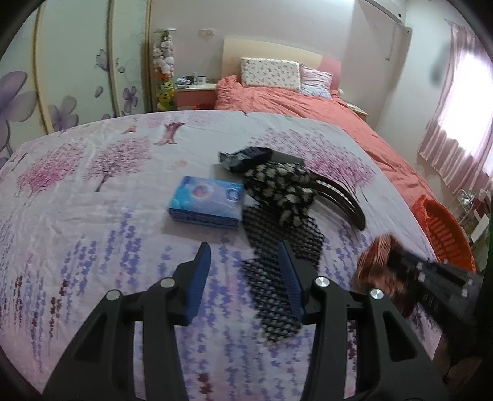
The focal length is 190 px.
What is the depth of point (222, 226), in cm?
18.3
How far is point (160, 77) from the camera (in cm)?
157.2
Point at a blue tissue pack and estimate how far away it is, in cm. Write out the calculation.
Location: (201, 201)
Edges: (173, 197), (242, 207)
Apparent span = √((242 - 173)² + (207 - 197)²) = 70 px
Physical span ≈ 7.1 cm
Depth = focal length × physical span / apparent span = 190 × 7.1 / 70 = 19.3 cm
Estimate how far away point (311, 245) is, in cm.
17.9
